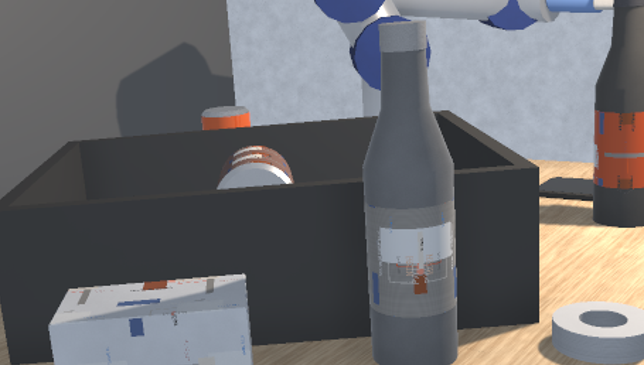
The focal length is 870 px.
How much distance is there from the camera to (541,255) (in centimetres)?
82.2

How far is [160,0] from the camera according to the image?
135.9 cm

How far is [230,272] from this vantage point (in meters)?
0.638

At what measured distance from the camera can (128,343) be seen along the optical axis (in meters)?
0.523

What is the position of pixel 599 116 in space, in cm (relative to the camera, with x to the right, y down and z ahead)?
(27.3, -6.4, 88.8)

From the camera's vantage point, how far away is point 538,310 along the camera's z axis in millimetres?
663

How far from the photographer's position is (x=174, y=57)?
1394mm

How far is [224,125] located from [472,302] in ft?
1.264

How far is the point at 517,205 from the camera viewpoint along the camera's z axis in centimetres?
64.4

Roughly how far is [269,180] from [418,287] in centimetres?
16.0

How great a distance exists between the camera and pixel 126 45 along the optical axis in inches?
51.45

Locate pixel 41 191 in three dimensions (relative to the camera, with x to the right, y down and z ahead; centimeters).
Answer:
(-23.8, 0.8, 72.7)

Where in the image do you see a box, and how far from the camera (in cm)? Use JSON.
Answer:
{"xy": [153, 354], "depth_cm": 52.6}

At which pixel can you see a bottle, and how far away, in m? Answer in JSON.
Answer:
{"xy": [409, 214], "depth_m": 0.568}
